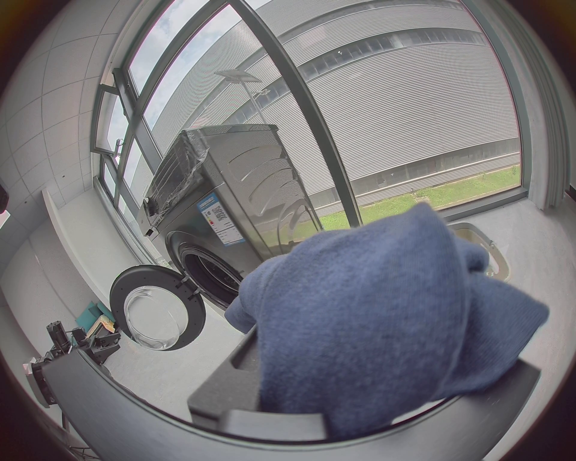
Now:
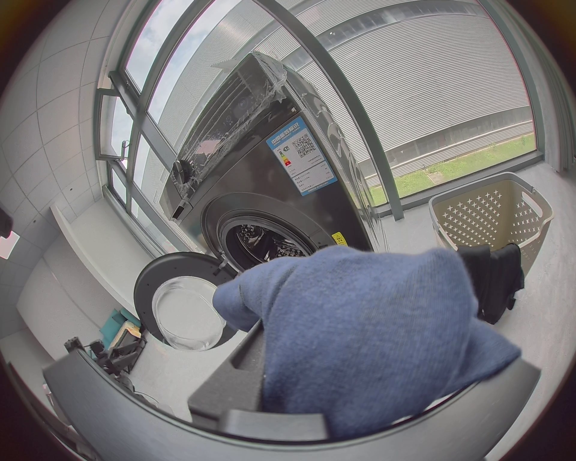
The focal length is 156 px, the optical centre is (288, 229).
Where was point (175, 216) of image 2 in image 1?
[147, 234]
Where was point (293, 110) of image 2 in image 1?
[209, 186]
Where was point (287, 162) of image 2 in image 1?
[211, 222]
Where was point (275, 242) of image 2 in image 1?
hidden
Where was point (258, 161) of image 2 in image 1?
[194, 216]
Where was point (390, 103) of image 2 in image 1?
[363, 138]
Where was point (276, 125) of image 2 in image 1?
[201, 195]
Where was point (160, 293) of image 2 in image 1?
[131, 297]
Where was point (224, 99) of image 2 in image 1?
[169, 167]
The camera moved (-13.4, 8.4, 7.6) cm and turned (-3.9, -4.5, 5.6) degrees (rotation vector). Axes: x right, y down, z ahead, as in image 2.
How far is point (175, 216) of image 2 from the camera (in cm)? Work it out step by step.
In image 1: (147, 234)
Lens distortion: too large to triangulate
Depth by eye ≈ 47.4 cm
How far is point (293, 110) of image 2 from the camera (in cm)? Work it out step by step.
In image 1: (209, 186)
Lens distortion: too large to triangulate
Depth by eye ≈ 18.2 cm
